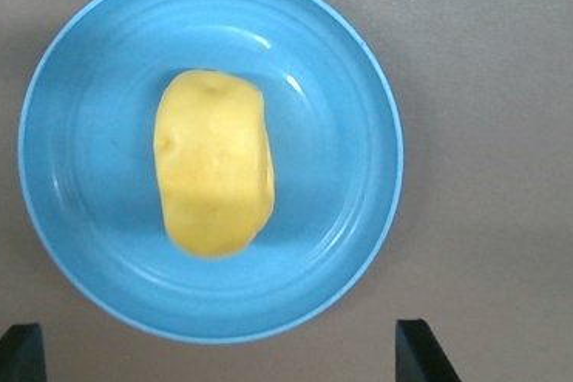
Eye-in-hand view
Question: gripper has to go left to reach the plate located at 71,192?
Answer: yes

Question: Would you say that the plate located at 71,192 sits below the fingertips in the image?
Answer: no

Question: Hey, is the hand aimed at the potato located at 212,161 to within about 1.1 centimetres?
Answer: no

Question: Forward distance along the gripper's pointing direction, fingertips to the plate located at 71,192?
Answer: 6.3 inches

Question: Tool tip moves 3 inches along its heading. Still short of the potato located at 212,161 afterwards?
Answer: yes

